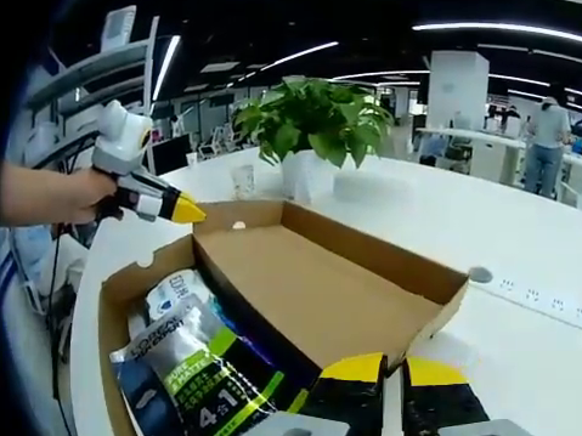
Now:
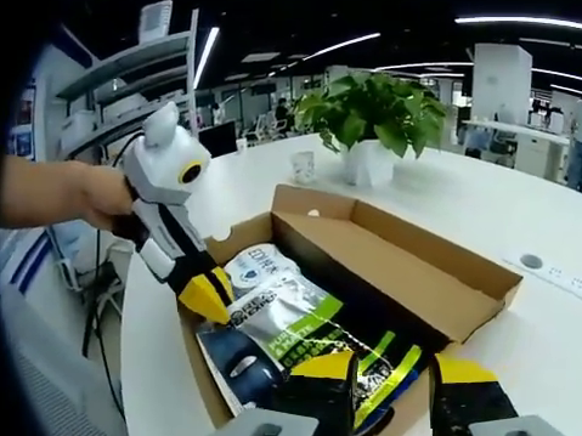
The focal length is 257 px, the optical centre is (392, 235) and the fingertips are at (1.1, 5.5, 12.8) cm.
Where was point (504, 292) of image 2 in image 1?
[450, 296]
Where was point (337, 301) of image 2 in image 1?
[231, 334]
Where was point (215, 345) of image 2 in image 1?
[126, 375]
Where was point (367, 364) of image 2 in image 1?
[255, 407]
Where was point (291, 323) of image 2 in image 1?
[187, 356]
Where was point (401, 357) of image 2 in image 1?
[291, 399]
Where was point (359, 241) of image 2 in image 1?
[284, 249]
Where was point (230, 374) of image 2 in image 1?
[136, 406]
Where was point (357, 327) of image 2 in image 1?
[248, 365]
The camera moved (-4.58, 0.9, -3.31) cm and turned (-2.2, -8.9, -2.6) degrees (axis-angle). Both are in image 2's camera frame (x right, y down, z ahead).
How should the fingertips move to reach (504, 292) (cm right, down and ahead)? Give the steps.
Match in image 1: (450, 296)
Lens distortion: too large to triangulate
Depth ≈ 27.5 cm
Right of the camera ≈ 13.1 cm
Down from the camera ≈ 6.6 cm
From the fingertips = (right, down, depth) − fingertips = (13.1, 6.6, 27.5) − (1.1, 5.5, 12.8) = (12.0, 1.1, 14.7) cm
Between the fingers? no
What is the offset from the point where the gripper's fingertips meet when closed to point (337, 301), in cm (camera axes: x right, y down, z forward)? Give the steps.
Match in image 1: (231, 334)
Lens distortion: too large to triangulate
Depth ≈ 21.2 cm
Right of the camera ≈ -4.7 cm
Down from the camera ≈ 5.7 cm
From the fingertips = (right, down, depth) − fingertips = (-4.7, 5.7, 21.2) − (1.1, 5.5, 12.8) = (-5.8, 0.2, 8.4) cm
Between the fingers? no
